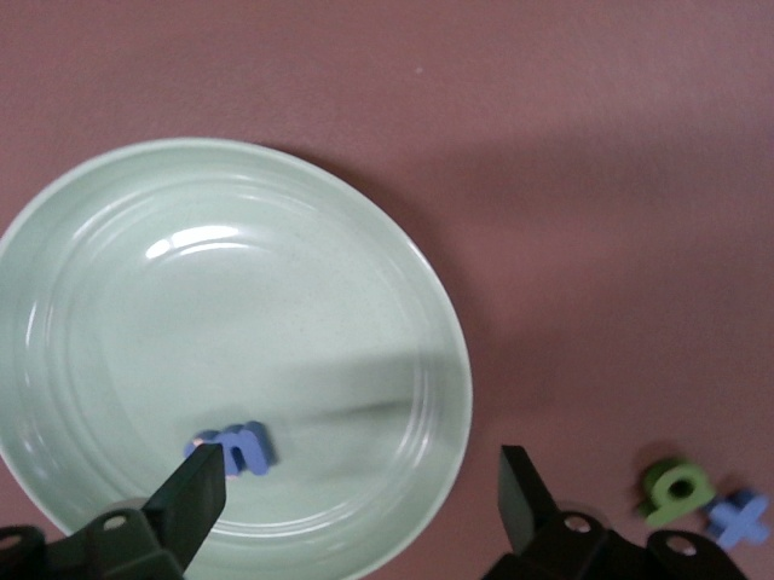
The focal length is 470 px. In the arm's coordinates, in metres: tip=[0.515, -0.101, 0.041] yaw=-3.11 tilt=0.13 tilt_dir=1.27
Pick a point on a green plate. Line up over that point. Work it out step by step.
Green plate: at (197, 284)
Going straight down, the gripper lands at: (371, 414)
Gap right in the picture ~ -0.071 m
Gap up in the picture ~ 0.059 m
Picture right, in the arm's axes = (cos(yaw), sin(yaw)) = (cos(-3.11), sin(-3.11)) = (-1.000, -0.032)
Picture up, in the arm's axes = (-sin(yaw), cos(yaw)) = (0.032, -1.000)
Move = gap right * picture right + gap up * picture up = -0.071 * (-1.000, -0.032) + 0.059 * (0.032, -1.000) = (0.073, -0.057) m
Target = tip + move = (0.515, -0.101) + (0.073, -0.057) = (0.588, -0.158) m
Length of the move = sqrt(0.073**2 + (-0.057)**2) = 0.093 m
Lined up before moving (within 0.02 m)? 0.093 >= 0.02, so no
